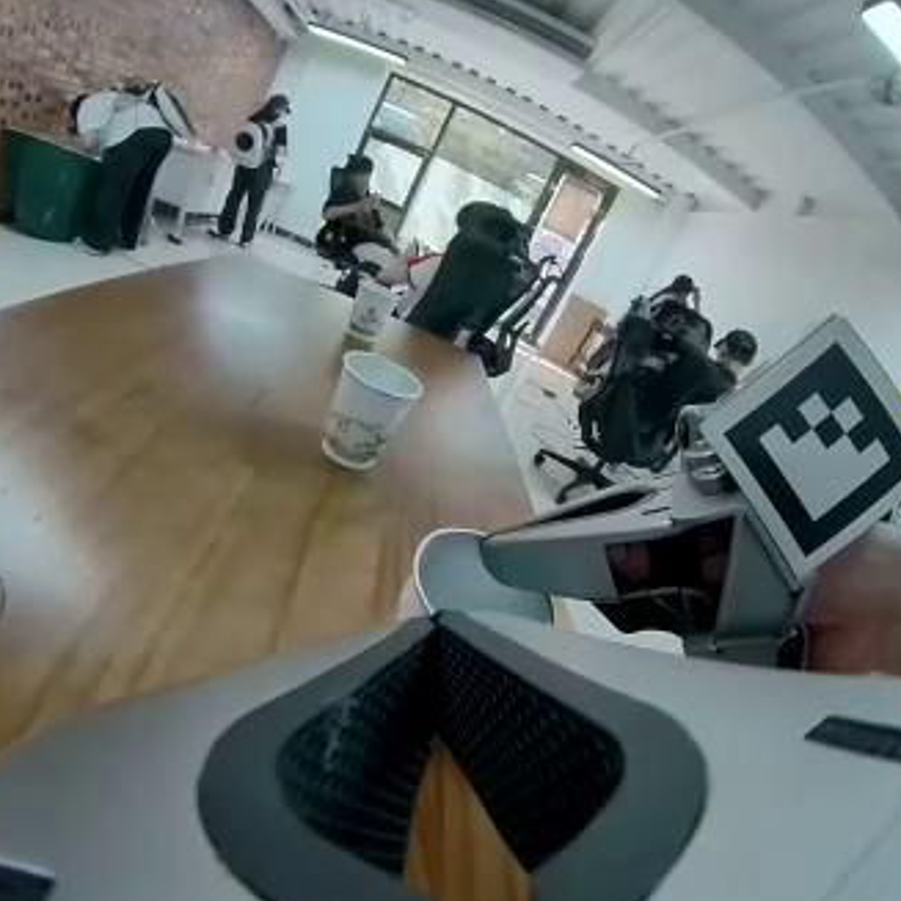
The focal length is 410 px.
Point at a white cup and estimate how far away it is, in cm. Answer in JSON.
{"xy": [376, 392], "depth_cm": 33.3}
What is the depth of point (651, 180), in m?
4.63
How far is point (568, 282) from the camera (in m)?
5.21
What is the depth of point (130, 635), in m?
0.16
